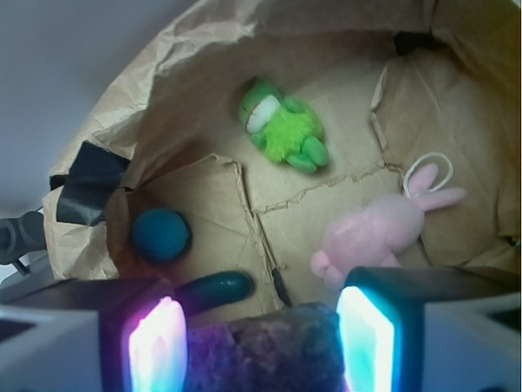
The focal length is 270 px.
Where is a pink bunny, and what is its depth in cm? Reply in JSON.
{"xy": [367, 237], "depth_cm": 17.2}
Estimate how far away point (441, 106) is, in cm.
17.9
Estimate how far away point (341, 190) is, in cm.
19.4
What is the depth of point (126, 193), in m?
0.226
